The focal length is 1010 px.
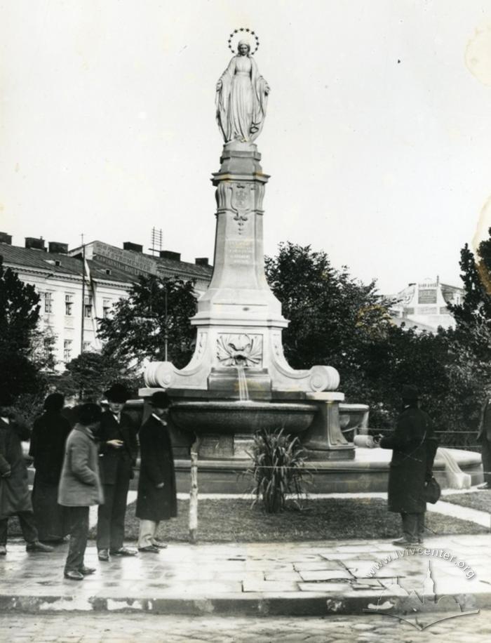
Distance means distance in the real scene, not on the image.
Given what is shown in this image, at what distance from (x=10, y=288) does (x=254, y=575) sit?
1697 inches

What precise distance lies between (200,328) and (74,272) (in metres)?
57.2

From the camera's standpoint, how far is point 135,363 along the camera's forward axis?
56.7 metres

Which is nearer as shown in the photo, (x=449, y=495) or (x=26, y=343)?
(x=449, y=495)

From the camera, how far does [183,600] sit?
794cm

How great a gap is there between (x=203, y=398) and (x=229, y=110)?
580 centimetres

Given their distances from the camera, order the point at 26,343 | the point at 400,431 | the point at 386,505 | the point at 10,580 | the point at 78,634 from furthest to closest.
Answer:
the point at 26,343, the point at 386,505, the point at 400,431, the point at 10,580, the point at 78,634

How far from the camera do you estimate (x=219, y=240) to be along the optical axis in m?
18.6

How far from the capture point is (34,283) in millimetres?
70125

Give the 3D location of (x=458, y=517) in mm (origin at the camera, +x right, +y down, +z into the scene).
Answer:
(2666, 2455, 12711)

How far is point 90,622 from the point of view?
7.53 metres

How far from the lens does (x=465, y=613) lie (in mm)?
7875

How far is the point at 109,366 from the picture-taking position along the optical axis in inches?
2068

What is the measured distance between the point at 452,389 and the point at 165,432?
121 ft

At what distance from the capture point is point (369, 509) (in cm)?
1319

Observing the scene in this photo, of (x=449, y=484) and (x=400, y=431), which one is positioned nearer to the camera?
(x=400, y=431)

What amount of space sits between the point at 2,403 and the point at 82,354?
45.3m

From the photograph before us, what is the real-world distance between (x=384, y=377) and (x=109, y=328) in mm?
16508

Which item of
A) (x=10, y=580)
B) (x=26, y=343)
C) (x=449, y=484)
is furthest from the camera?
(x=26, y=343)

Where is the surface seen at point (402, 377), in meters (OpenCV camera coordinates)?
(8.43, 2.98, 54.31)

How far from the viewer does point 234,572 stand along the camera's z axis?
904 cm

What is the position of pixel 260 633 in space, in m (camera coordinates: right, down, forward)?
(0.11, 2.23, 7.26)
